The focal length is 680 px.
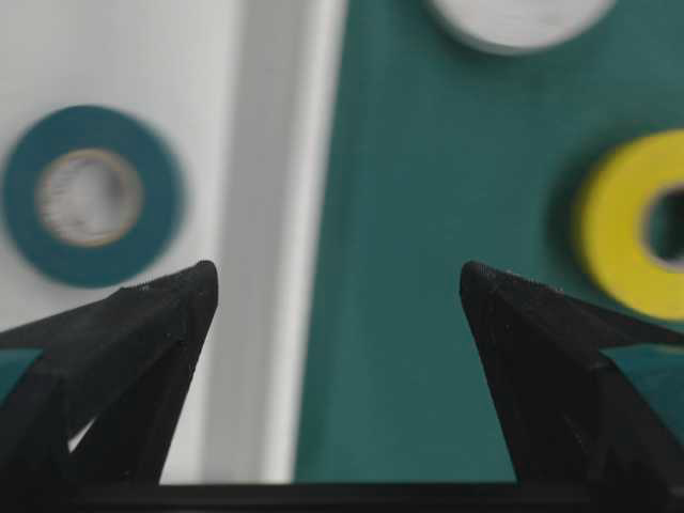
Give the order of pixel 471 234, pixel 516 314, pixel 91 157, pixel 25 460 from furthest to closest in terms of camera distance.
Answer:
pixel 471 234
pixel 91 157
pixel 516 314
pixel 25 460

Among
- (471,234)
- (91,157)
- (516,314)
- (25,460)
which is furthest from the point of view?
(471,234)

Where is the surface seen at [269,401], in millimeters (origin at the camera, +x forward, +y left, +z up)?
(254, 23, -56)

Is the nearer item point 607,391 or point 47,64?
point 607,391

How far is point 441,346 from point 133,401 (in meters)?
0.178

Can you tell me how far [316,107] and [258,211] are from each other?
0.185ft

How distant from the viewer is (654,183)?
0.858 feet

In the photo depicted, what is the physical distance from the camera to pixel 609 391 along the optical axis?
0.310ft

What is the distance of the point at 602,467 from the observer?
3.92 inches

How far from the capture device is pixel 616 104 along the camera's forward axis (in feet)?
0.908

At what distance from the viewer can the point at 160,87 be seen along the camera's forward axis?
0.906ft

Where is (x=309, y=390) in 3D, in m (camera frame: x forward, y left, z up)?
(0.290, 0.009, -0.059)

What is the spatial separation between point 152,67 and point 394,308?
5.52 inches

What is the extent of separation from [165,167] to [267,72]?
57 mm

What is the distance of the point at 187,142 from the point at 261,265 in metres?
0.059

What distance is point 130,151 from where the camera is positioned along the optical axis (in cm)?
26.0

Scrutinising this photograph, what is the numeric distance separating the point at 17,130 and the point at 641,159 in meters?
0.249

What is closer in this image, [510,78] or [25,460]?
[25,460]

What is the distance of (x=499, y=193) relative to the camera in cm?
28.1

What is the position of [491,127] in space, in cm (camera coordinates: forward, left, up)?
(27.9, -6.6, 5.1)

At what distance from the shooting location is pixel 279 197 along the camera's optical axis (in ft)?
0.842

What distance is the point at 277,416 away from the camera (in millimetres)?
250
